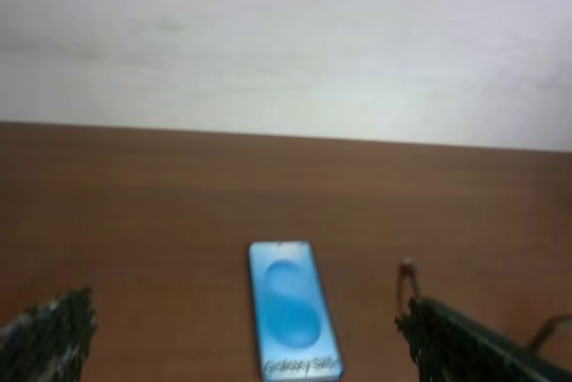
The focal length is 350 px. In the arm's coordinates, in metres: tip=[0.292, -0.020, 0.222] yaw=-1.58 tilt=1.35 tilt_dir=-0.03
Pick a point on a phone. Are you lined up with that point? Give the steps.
Phone: pixel (296, 337)
Where the gripper would land if it went straight down: below the image
Error right in the image ~ 0.061 m
Error up in the image ~ 0.119 m
Image right, in the arm's axes = (cos(yaw), sin(yaw)) = (cos(-1.58), sin(-1.58)) = (-0.009, -1.000)
Image up, in the arm's axes = (-sin(yaw), cos(yaw)) = (1.000, -0.009)
Move = error right * image right + error up * image up = 0.061 * (-0.009, -1.000) + 0.119 * (1.000, -0.009) = (0.118, -0.062) m
Target = tip + move = (0.292, -0.020) + (0.118, -0.062) = (0.410, -0.082) m
Length of the move = sqrt(0.118**2 + (-0.062)**2) = 0.133 m
Lined up (within 0.02 m)? 0.133 >= 0.02, so no
